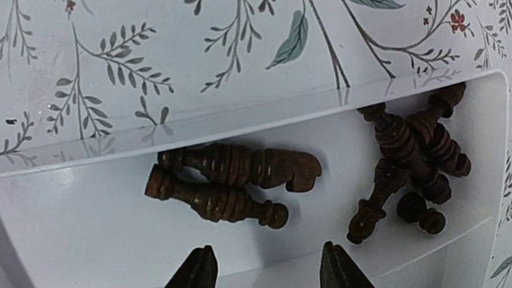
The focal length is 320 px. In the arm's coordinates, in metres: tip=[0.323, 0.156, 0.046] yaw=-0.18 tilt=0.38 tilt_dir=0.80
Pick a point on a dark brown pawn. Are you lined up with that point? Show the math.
Dark brown pawn: pixel (217, 202)
Where the gripper would land: (250, 219)
Offset right in the image ≈ -0.013 m
Offset up in the image ≈ 0.010 m
Image right, in the arm's axes = (cos(yaw), sin(yaw)) = (cos(-0.18), sin(-0.18)) = (0.984, -0.179)
Image up, in the arm's axes = (-sin(yaw), cos(yaw)) = (0.179, 0.984)
Move = offset right * image right + offset up * image up = -0.013 * (0.984, -0.179) + 0.010 * (0.179, 0.984) = (-0.011, 0.012) m
New position = tip + move = (0.323, 0.156) + (-0.011, 0.012) = (0.312, 0.168) m
Distance to move = sqrt((-0.011)^2 + 0.012^2) = 0.016 m
Lined up (within 0.02 m)? 0.016 < 0.02, so yes
